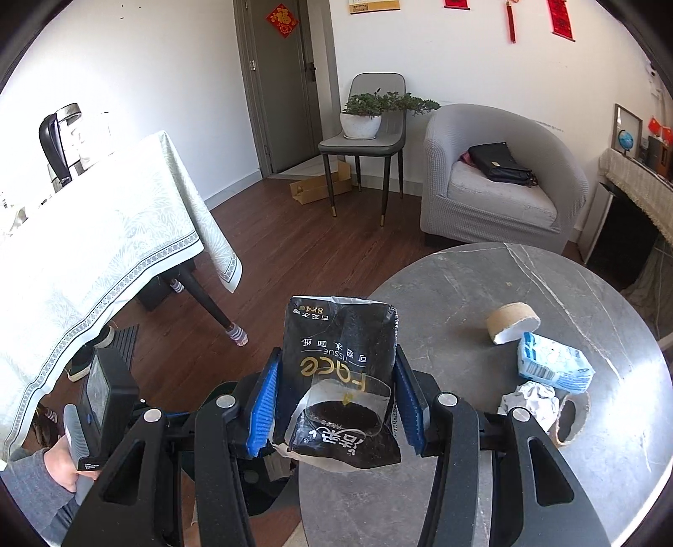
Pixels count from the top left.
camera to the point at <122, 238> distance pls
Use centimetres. 37.5 cm
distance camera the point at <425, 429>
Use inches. 2.6 in
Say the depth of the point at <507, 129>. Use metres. 0.941 m
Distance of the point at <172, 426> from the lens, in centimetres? 6.4 cm
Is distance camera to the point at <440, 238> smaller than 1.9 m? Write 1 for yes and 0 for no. 1
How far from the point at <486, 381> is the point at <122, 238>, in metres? 0.607 m
